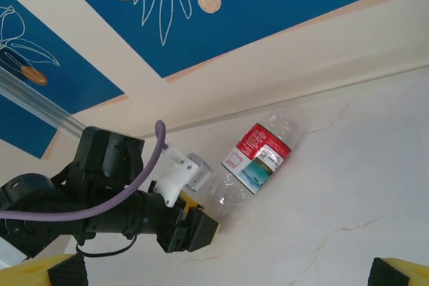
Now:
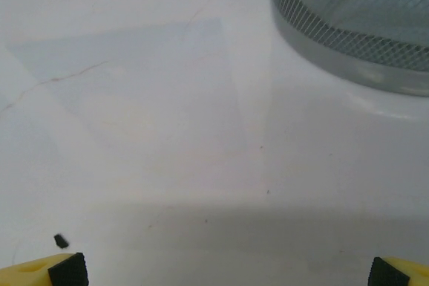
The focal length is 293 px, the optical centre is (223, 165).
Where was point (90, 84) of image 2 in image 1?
[376, 237]
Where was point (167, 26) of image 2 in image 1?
[423, 188]
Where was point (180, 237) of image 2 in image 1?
out of view
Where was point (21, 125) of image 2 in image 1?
[336, 265]
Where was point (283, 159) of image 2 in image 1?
out of view
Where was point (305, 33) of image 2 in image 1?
out of view
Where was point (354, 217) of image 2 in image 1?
out of view
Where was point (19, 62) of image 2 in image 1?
[308, 209]
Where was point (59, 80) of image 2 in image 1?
[348, 230]
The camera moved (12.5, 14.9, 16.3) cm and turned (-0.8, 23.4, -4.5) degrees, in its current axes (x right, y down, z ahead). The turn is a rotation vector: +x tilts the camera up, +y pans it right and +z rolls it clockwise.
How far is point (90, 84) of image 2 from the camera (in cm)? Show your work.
Match in image 1: (376, 237)
Lens distortion: small
Without the rotation = (376, 237) rotated by (0.8, -23.4, 4.5) degrees = (239, 231)
Parallax in x = 239 - 90 = 149 px
Pixels from centre = 239 - 223 = 16 px
Depth = (focal length × move right - pixels from centre × move ahead) / parallax = (293 × 12.5 - 16 × 16.3) / 149 = (3662.5 - 260.8) / 149 = 3401.7 / 149 = 22.8 cm
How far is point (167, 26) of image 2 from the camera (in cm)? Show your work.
Match in image 1: (423, 188)
Lens distortion: small
Without the rotation = (423, 188) rotated by (0.8, -23.4, 4.5) degrees = (278, 189)
Parallax in y = 189 - 26 = 163 px
Pixels from centre = 189 - 165 = 24 px
Depth = (focal length × move down - pixels from centre × move ahead) / parallax = (293 × 14.9 - 24 × 16.3) / 163 = (4365.7 - 391.2) / 163 = 3974.5 / 163 = 24.4 cm
